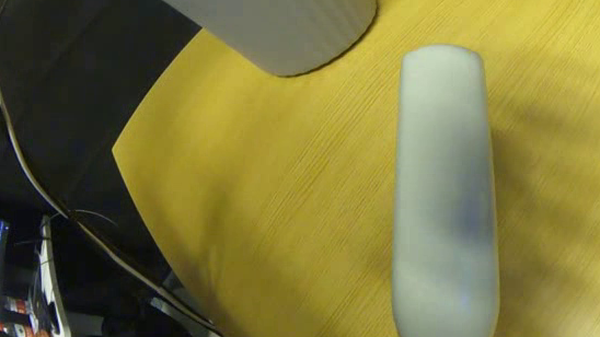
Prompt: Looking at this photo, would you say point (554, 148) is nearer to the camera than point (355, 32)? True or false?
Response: True.

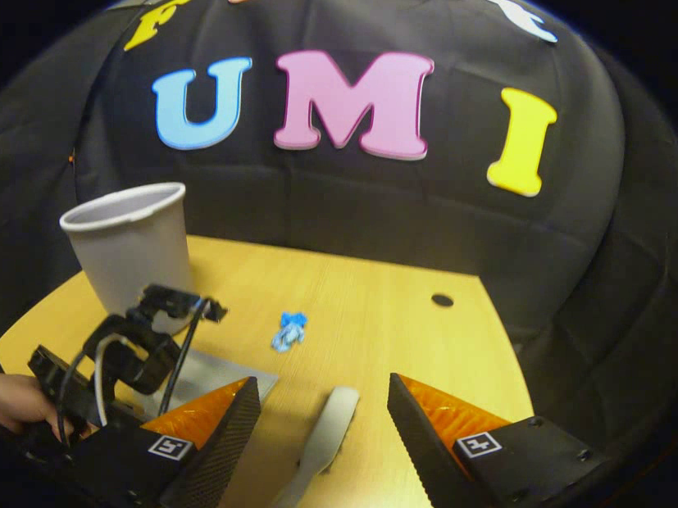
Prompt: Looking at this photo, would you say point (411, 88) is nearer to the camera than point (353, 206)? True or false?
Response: True.

